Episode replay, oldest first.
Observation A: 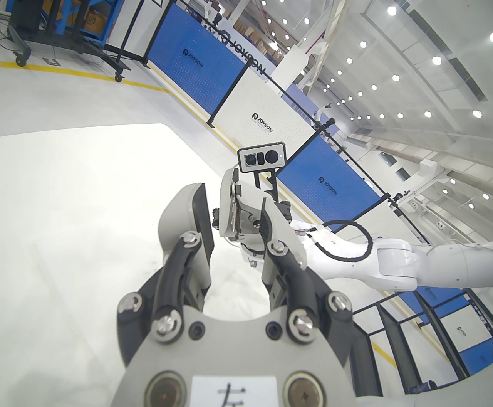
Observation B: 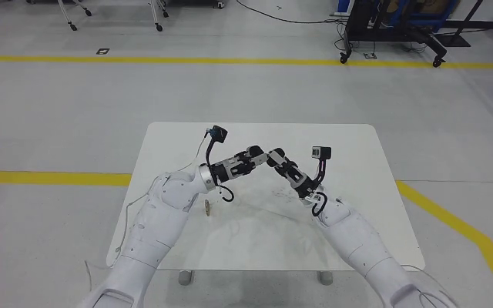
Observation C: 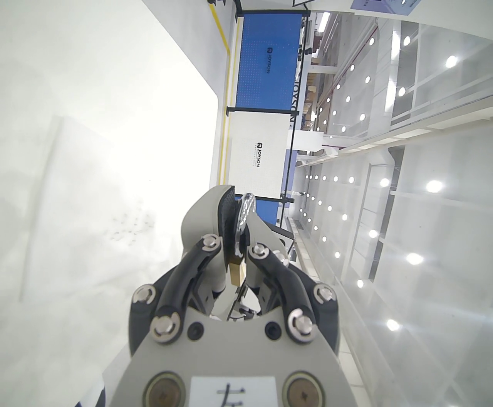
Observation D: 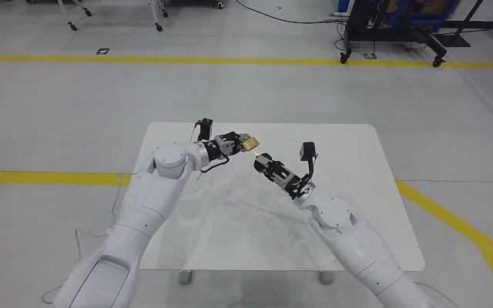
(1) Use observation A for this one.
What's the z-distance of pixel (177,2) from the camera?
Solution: Approx. 2.46 metres.
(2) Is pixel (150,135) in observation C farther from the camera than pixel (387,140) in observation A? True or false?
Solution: False.
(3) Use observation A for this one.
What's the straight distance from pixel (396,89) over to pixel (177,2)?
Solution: Approx. 5.50 metres.
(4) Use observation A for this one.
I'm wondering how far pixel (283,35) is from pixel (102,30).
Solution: Approx. 5.46 metres.
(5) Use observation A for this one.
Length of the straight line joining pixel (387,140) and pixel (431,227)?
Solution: Approx. 3.37 metres.
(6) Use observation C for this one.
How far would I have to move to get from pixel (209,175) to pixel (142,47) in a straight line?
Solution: Approx. 0.43 metres.
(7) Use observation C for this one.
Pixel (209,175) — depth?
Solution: Approx. 0.67 metres.
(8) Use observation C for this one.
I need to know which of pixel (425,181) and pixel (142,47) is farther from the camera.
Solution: Pixel (425,181).
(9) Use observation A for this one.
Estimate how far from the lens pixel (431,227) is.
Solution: Approx. 4.11 metres.
